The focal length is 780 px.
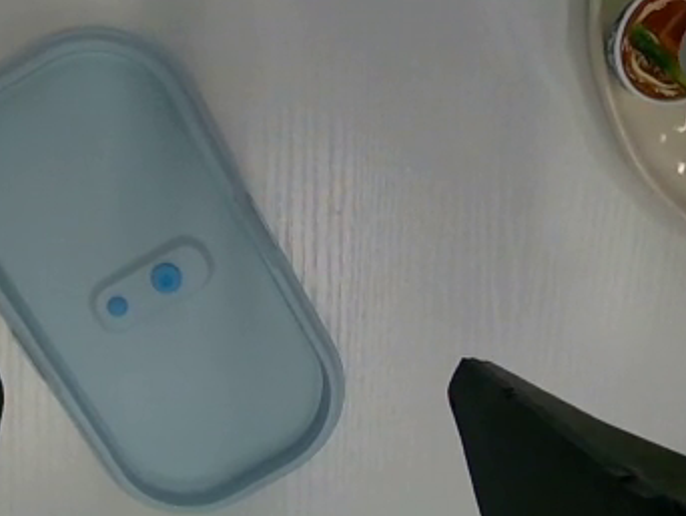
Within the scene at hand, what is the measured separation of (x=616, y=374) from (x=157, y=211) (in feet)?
0.663

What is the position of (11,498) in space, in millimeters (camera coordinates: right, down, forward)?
(-132, 96, 294)

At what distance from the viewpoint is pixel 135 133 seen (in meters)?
0.278

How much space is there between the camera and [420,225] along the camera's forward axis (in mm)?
311

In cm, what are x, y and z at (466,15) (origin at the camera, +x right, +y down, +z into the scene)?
(4.5, -8.9, 29.9)

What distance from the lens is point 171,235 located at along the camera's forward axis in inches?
11.32

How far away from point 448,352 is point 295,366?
0.206ft

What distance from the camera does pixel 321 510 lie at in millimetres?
325

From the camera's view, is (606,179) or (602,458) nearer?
(602,458)

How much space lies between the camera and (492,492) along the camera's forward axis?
0.135 m

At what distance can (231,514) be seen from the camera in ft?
1.036

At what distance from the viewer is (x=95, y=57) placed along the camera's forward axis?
0.270 meters

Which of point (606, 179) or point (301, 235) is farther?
point (606, 179)

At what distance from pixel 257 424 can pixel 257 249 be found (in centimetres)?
7.0

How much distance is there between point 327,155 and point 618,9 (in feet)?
0.392

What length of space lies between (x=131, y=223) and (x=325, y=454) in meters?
0.123

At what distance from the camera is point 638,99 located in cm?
31.3

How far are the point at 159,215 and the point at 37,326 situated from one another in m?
0.062

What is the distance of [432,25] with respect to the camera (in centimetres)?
29.7

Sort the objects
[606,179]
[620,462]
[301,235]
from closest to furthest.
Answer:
[620,462] → [301,235] → [606,179]

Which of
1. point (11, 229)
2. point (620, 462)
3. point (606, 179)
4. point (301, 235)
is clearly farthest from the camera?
point (606, 179)

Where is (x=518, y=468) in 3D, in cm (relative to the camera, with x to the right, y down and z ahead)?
(2.7, 3.2, 12.3)

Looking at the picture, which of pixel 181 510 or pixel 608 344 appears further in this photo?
pixel 608 344
